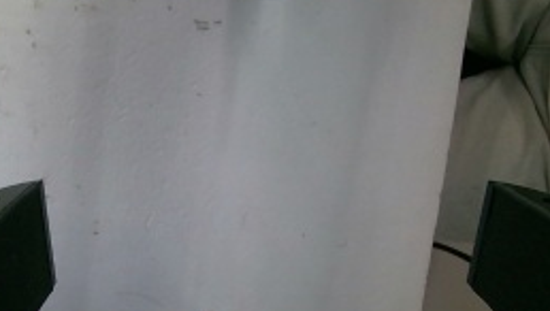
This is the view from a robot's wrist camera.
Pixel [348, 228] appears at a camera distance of 30.7 cm.
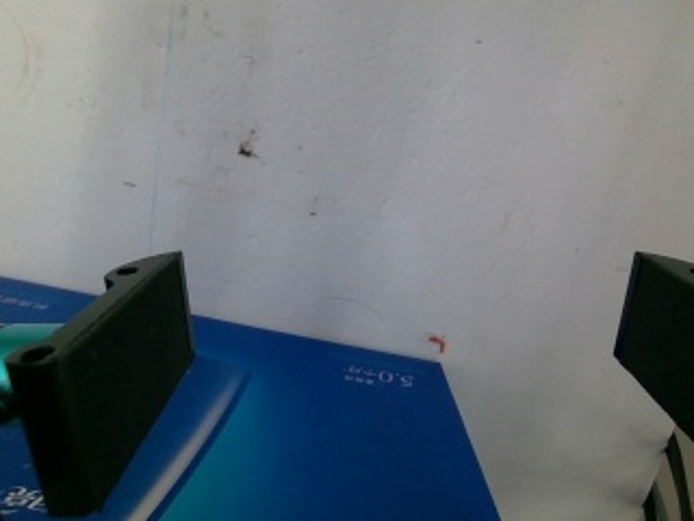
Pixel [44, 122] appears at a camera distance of 22.0 cm.
